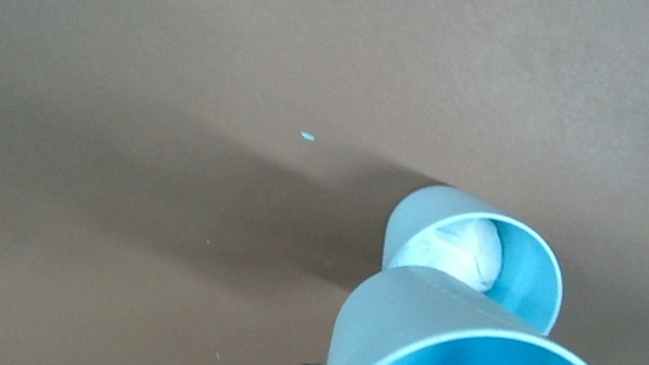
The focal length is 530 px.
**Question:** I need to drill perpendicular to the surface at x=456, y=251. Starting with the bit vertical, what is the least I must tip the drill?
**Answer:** 19 degrees

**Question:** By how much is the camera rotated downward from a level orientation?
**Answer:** 76 degrees

